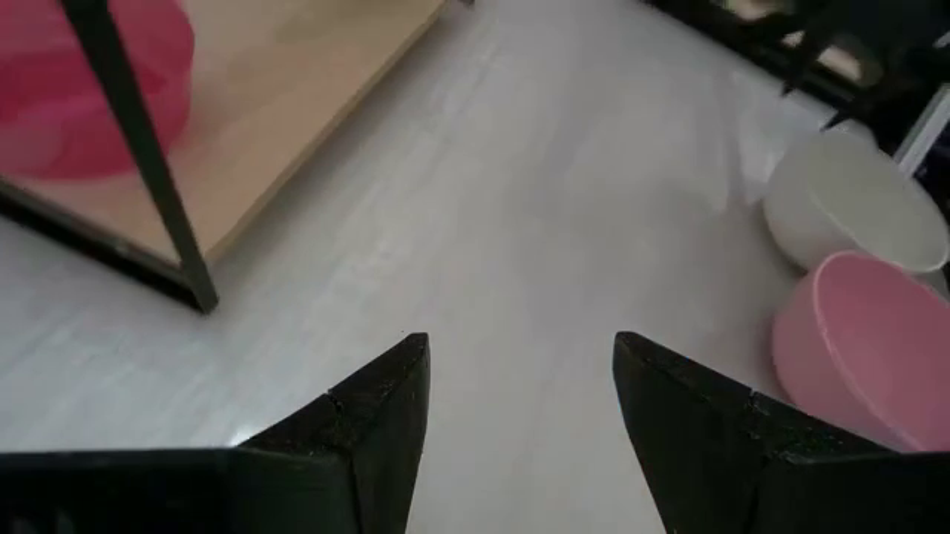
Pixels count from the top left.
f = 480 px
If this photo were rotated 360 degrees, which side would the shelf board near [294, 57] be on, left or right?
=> left
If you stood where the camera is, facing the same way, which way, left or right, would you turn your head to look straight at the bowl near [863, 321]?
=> right
